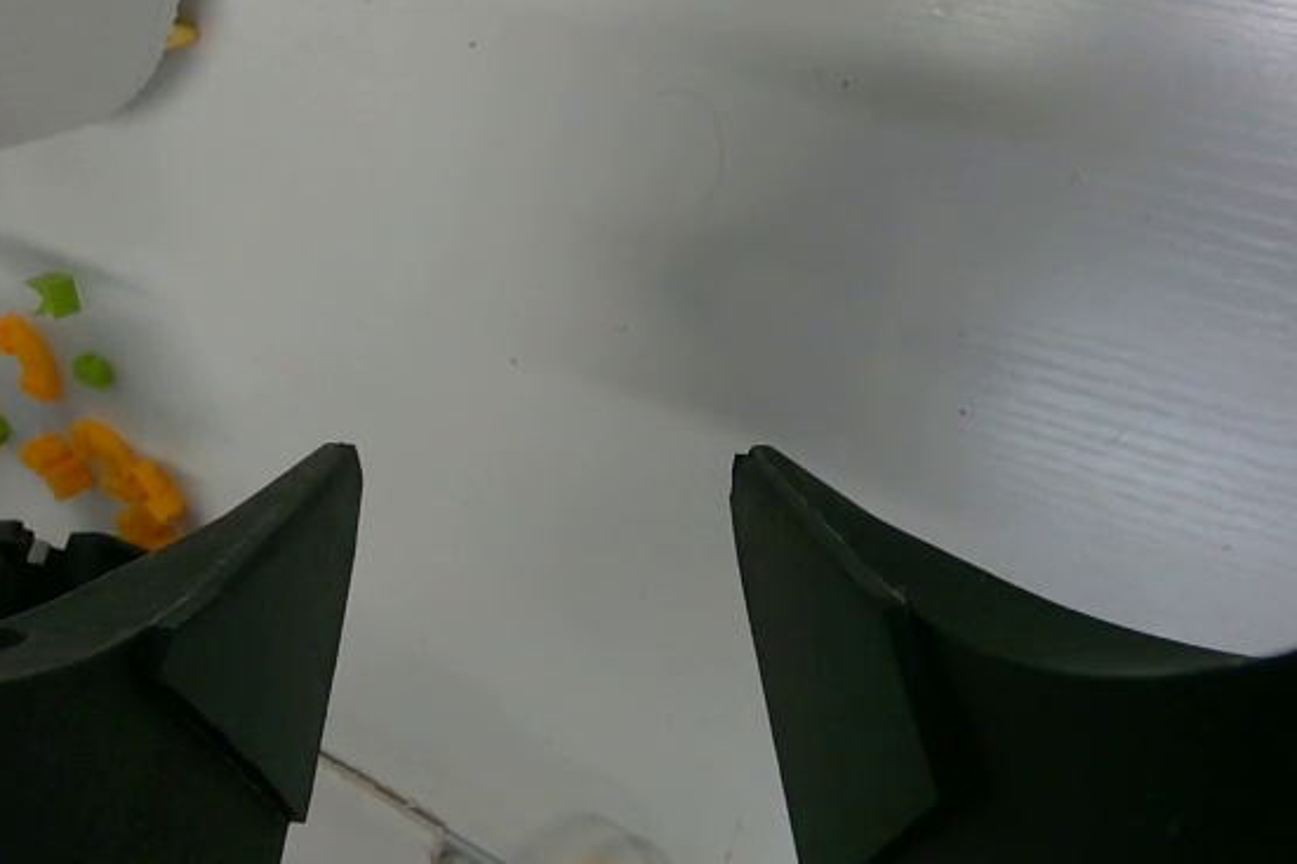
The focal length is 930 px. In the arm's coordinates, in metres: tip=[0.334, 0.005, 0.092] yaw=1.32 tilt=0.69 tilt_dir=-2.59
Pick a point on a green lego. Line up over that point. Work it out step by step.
Green lego: at (60, 293)
Where the gripper would land: (763, 272)
Offset right in the picture: about -0.297 m
Offset up in the picture: about -0.058 m
Picture right, in the arm's axes = (cos(yaw), sin(yaw)) = (cos(1.32), sin(1.32)) = (0.248, 0.969)
Picture up, in the arm's axes = (-sin(yaw), cos(yaw)) = (-0.969, 0.248)
Move = offset right * picture right + offset up * picture up = -0.297 * (0.248, 0.969) + (-0.058) * (-0.969, 0.248) = (-0.017, -0.302) m
Target = tip + move = (0.334, 0.005) + (-0.017, -0.302) = (0.317, -0.297) m
Distance to move = sqrt((-0.017)^2 + (-0.302)^2) = 0.302 m
Already lined up (within 0.02 m)? 0.302 >= 0.02, so no
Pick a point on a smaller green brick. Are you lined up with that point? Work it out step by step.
Smaller green brick: at (90, 370)
Where the gripper would land: (763, 272)
Offset right in the picture: about -0.290 m
Offset up in the picture: about -0.092 m
Picture right, in the arm's axes = (cos(yaw), sin(yaw)) = (cos(1.32), sin(1.32)) = (0.248, 0.969)
Picture up, in the arm's axes = (-sin(yaw), cos(yaw)) = (-0.969, 0.248)
Move = offset right * picture right + offset up * picture up = -0.290 * (0.248, 0.969) + (-0.092) * (-0.969, 0.248) = (0.017, -0.304) m
Target = tip + move = (0.334, 0.005) + (0.017, -0.304) = (0.351, -0.299) m
Distance to move = sqrt(0.017^2 + (-0.304)^2) = 0.304 m
Lined up (within 0.02 m)? 0.304 >= 0.02, so no
